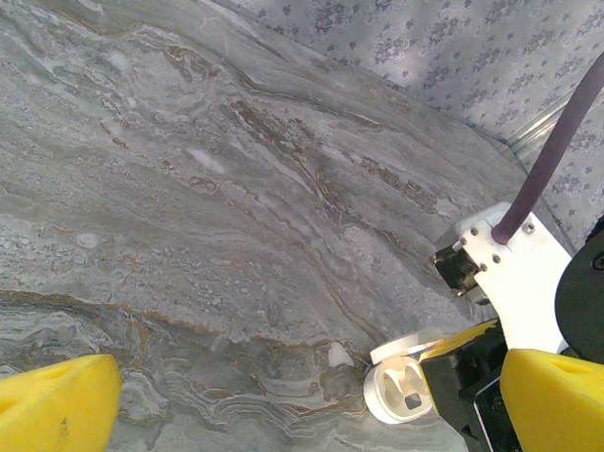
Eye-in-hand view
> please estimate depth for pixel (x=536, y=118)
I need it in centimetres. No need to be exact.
Looks like 80 cm.
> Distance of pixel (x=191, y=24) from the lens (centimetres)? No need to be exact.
Depth: 40 cm.
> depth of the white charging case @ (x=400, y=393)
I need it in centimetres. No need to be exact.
About 26 cm.
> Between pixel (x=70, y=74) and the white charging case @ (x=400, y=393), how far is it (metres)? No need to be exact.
~0.33 m
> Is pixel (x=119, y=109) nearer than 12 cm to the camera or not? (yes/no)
no
